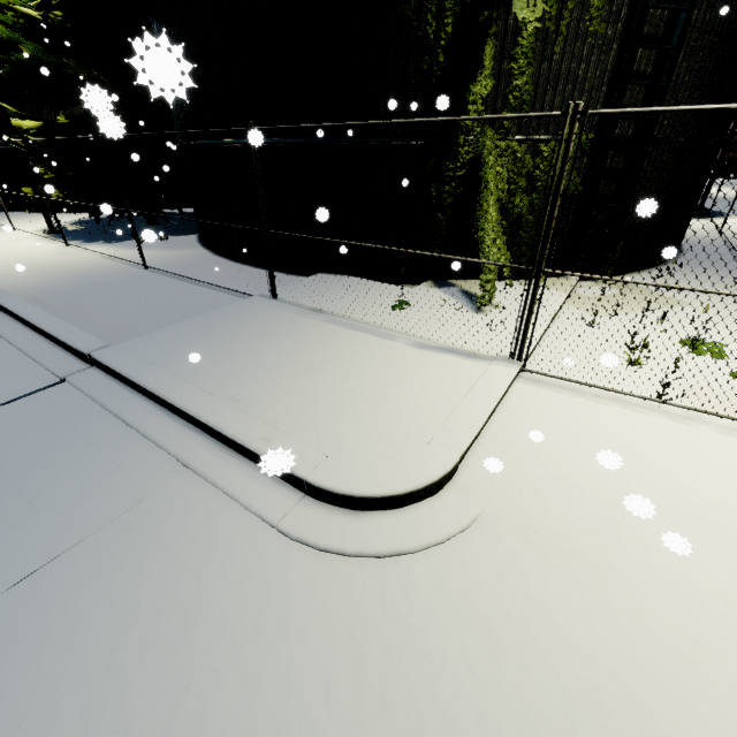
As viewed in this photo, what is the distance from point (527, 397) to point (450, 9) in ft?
21.7

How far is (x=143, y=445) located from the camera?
163 inches

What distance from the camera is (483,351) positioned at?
5.50 meters

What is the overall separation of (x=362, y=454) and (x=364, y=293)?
4.85 meters

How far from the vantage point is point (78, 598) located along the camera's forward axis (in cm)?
272

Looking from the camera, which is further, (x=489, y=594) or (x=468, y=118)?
(x=468, y=118)

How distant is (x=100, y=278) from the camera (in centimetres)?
944

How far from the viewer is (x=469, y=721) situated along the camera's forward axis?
212 centimetres

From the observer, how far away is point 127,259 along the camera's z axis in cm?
1092

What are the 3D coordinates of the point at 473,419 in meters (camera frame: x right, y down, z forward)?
(1.15, 0.56, 4.03)

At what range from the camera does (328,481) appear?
329 cm

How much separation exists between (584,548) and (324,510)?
2173 millimetres

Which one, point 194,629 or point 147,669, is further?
point 194,629

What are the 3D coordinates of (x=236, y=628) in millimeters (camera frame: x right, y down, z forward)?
(-912, 1796, 2549)

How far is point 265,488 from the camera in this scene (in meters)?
3.50

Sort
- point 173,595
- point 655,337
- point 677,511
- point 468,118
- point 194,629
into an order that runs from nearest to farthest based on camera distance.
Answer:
point 194,629 < point 173,595 < point 677,511 < point 468,118 < point 655,337

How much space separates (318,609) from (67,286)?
10.3 meters

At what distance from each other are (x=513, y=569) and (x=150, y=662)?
8.56 ft

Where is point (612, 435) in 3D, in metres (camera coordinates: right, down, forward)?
(2.68, 0.74, 4.06)

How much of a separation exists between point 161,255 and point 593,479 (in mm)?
12483

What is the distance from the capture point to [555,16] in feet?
20.6

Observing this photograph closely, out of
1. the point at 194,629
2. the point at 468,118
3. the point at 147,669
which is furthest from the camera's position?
the point at 468,118

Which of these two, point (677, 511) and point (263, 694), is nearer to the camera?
point (263, 694)
